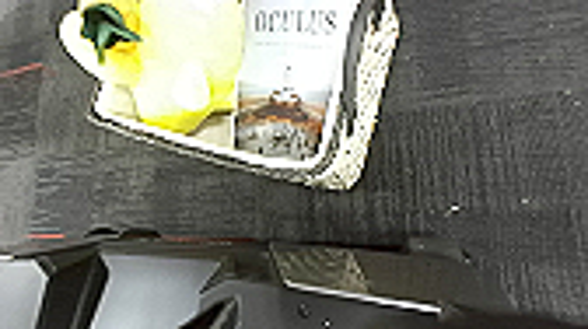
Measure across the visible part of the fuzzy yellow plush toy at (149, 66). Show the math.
Real size ≈ 20.7 cm
Edge pixels: (82, 66), (239, 66)
Size in the image = 239 − 82 = 157 px
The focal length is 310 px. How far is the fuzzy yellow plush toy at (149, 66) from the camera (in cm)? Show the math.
Distance from the camera = focal length × real size ÷ size in the image = 310 × 20.7 ÷ 157 = 40.9 cm
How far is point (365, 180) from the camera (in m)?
0.479
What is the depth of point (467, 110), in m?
0.440
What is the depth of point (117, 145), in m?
0.676
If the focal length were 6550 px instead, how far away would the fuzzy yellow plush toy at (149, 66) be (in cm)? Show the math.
Distance from the camera = focal length × real size ÷ size in the image = 6550 × 20.7 ÷ 157 = 863.6 cm
